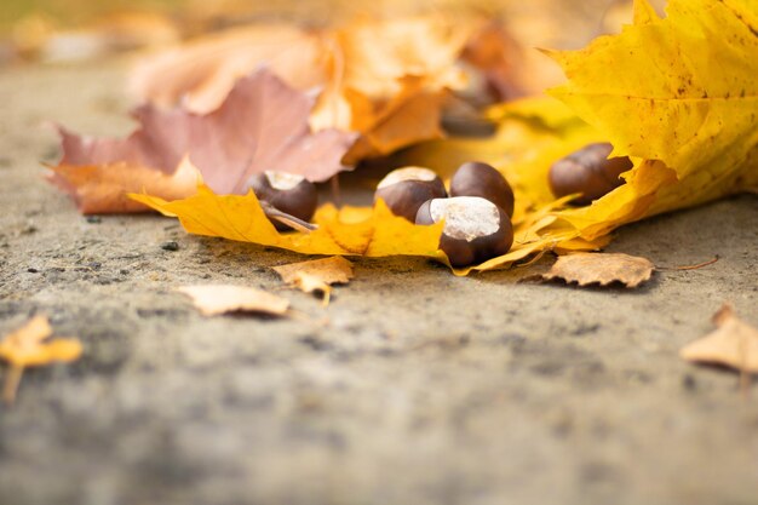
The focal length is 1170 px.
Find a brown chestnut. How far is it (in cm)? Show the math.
Pixel: (469, 228)
Edge pixels: (419, 208), (511, 244)
Apparent size = sqrt((511 - 419)^2 + (244 - 208)^2) = 99 px
Actual size: about 3.2 cm
Depth = focal length * actual size / apparent size = 1170 * 3.2 / 99 = 37.8 cm
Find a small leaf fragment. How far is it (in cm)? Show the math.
Pixel: (601, 269)
Edge pixels: (544, 274), (654, 269)
Apparent size = sqrt((654 - 544)^2 + (274 - 269)^2) = 110 px
Actual size: about 3.5 cm
Depth = focal length * actual size / apparent size = 1170 * 3.5 / 110 = 37.2 cm
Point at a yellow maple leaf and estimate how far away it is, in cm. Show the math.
Pixel: (306, 242)
Edge pixels: (132, 196), (437, 242)
Apparent size = sqrt((437 - 132)^2 + (242 - 196)^2) = 308 px
Actual size: about 9.9 cm
Depth = focal length * actual size / apparent size = 1170 * 9.9 / 308 = 37.6 cm
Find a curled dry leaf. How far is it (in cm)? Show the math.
Pixel: (208, 147)
Edge pixels: (51, 176), (351, 135)
Apparent size = sqrt((351 - 51)^2 + (176 - 135)^2) = 303 px
Actual size: about 11.6 cm
Depth = focal length * actual size / apparent size = 1170 * 11.6 / 303 = 44.8 cm
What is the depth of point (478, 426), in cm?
29.6
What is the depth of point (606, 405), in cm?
30.3
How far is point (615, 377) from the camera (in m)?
0.31
